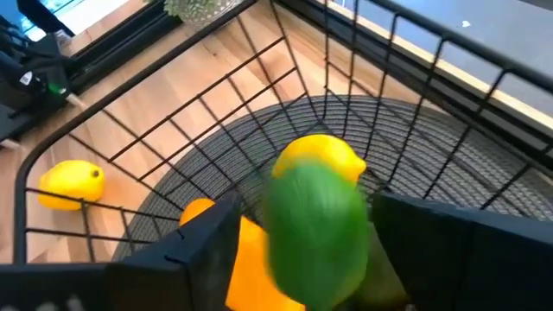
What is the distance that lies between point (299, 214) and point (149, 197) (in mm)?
237

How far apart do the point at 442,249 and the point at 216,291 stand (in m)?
0.06

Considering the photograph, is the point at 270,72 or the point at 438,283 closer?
the point at 438,283

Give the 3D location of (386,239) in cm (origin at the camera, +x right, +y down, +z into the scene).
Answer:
(3.5, 2.8, 9.4)

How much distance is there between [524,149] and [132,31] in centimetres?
51.0

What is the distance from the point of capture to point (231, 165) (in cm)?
27.6

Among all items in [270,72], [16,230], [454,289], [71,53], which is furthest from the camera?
[71,53]

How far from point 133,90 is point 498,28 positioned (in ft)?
1.42

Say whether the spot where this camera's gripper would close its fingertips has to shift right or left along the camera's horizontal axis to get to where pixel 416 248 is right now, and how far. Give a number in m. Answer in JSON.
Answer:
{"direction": "right", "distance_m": 0.027}

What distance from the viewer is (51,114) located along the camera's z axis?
0.40m

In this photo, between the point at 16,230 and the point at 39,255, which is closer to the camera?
the point at 16,230

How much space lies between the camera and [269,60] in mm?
339

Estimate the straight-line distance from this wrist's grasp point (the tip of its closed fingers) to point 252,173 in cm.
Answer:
16.0

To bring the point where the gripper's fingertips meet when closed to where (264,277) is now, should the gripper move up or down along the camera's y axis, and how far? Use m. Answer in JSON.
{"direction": "down", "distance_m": 0.055}

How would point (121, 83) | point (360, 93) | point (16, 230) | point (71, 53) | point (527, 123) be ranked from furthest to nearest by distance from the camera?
point (71, 53)
point (121, 83)
point (360, 93)
point (527, 123)
point (16, 230)

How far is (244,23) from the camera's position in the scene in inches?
15.28

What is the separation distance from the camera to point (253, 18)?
0.39 m

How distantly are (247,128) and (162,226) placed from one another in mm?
126

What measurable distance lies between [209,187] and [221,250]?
0.651ft

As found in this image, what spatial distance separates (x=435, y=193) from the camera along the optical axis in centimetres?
21.1

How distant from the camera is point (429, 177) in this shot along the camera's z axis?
0.22 meters

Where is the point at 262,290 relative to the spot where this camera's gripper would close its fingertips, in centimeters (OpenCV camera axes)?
(-2.3, 6.2, 5.8)

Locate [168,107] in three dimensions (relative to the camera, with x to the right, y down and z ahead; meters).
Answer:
(-0.142, -0.060, 0.349)

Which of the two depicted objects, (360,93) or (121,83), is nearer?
(360,93)

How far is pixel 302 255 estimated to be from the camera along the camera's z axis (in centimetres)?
9.8

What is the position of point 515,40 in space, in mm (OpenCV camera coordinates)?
(215, -107, 256)

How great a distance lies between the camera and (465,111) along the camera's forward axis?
233 mm
